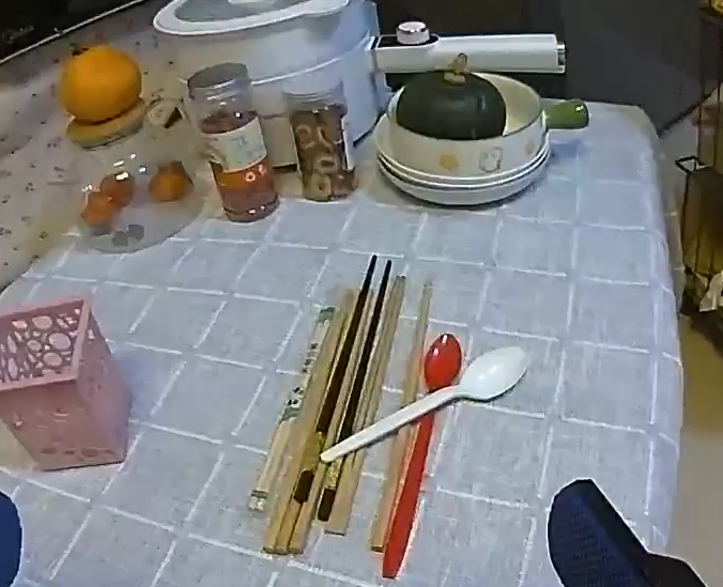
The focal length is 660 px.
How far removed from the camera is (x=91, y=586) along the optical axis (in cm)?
35.9

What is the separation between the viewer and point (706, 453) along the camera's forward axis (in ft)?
2.165

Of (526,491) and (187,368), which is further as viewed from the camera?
(187,368)

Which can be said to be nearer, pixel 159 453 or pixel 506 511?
pixel 506 511

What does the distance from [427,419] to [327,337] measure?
11.2cm

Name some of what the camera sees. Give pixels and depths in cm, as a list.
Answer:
- white plastic spoon (432,402): 43.1 cm
- pink perforated holder (58,386): 36.9 cm

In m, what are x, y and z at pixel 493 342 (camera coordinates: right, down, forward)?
(0.098, 0.036, 0.481)

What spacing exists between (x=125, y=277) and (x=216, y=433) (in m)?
0.223

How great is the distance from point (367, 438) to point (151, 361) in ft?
0.650

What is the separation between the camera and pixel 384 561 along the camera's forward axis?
1.177ft

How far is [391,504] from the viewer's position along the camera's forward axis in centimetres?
38.8

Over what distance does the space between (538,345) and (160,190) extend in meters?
0.424

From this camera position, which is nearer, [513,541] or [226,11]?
[513,541]

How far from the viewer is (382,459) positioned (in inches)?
16.37

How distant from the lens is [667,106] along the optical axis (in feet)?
3.655

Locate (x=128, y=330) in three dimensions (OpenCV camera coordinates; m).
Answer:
(-0.198, 0.032, 0.538)

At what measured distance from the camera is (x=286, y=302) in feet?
1.777

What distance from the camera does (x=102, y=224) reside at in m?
0.657
